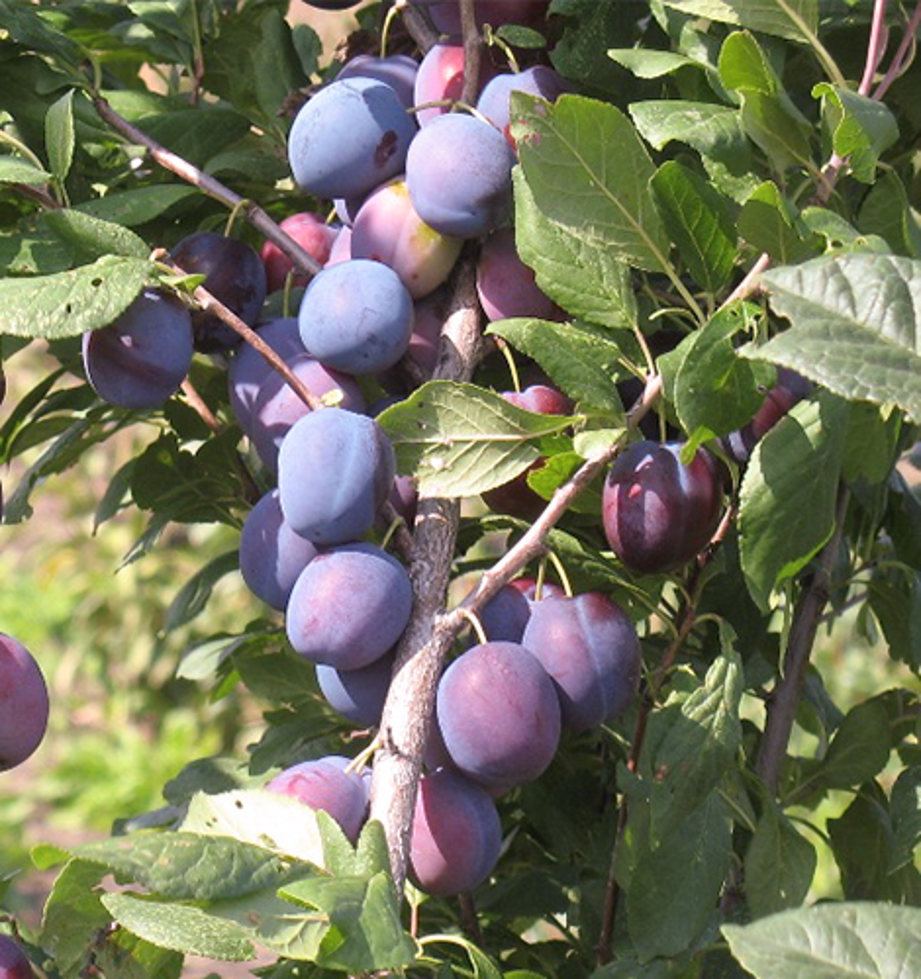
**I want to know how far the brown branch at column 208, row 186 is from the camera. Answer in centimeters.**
80.7

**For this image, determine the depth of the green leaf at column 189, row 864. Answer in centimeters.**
63.4

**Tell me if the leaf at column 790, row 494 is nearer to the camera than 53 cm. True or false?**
False

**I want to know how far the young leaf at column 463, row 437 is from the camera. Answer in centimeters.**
73.4

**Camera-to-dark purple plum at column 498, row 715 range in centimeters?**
70.9

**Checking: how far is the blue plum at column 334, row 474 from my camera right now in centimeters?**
71.2

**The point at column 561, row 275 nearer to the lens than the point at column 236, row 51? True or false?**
True

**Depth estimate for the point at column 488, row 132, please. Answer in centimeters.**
76.4

